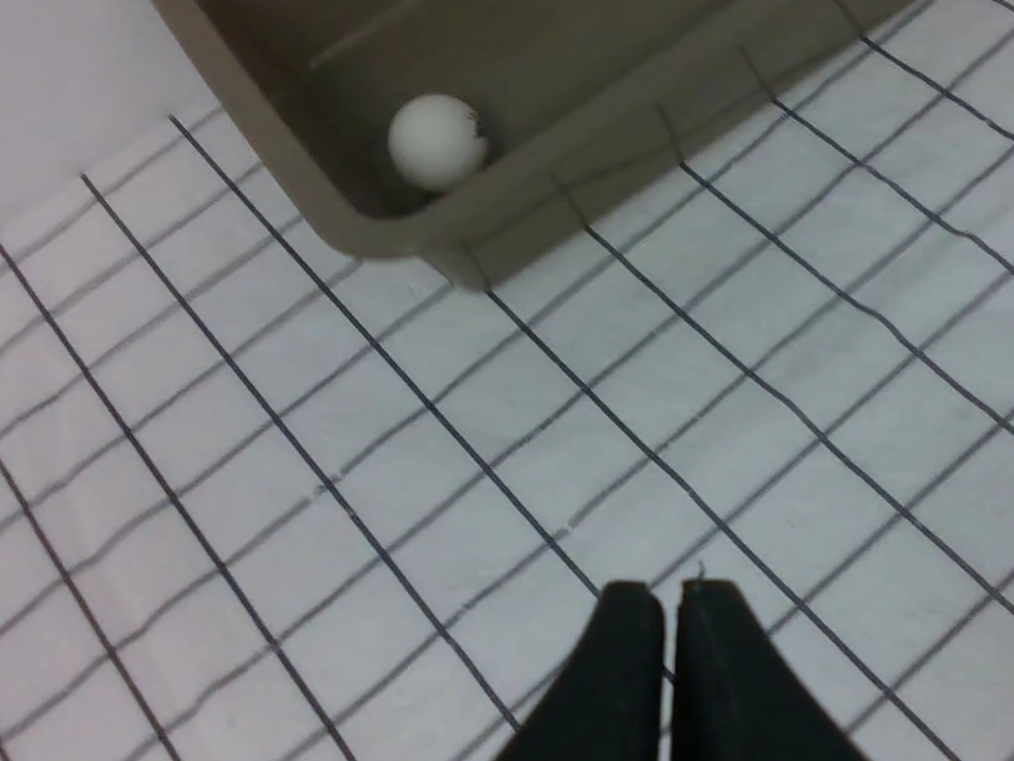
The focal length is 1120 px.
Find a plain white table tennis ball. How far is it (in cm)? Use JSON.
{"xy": [434, 134], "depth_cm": 45.7}
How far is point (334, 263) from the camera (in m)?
0.479
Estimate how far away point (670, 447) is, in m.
0.410
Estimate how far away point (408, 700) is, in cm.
38.5
